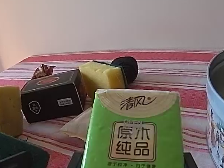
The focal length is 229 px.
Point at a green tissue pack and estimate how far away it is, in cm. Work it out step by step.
Position in the image: (132, 151)
Endpoints: (85, 146), (183, 151)
Size in the image = √((183 − 85)² + (151 − 146)²) = 98 px
Physical size ≈ 4.6 cm
Depth = focal length × physical size ÷ size in the image = 229 × 4.6 ÷ 98 = 10.7 cm
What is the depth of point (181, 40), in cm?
49.3
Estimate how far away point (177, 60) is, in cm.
44.2
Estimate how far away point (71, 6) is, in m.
0.55
